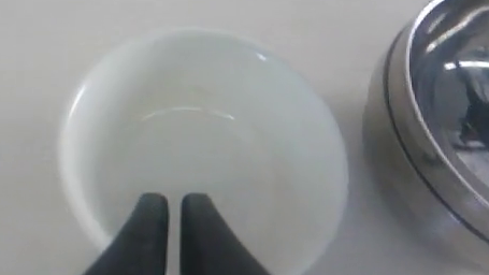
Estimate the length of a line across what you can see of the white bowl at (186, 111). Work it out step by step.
Actual span: about 12.6 cm
Opposite edges: (62, 174), (343, 144)
Span in pixels = sqrt((343 - 62)^2 + (174 - 144)^2) = 283 px
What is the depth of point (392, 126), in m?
0.234
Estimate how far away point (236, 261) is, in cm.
8.5
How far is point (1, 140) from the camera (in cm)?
27.8
